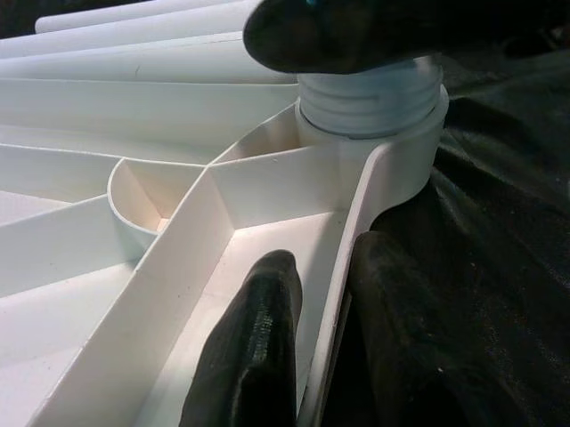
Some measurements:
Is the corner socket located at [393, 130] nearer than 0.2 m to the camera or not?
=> Yes
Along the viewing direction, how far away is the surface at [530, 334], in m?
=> Approx. 0.100 m
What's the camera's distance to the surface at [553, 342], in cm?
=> Approx. 9.8 cm
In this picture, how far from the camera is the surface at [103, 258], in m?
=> Approx. 0.159 m
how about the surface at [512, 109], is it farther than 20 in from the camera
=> No
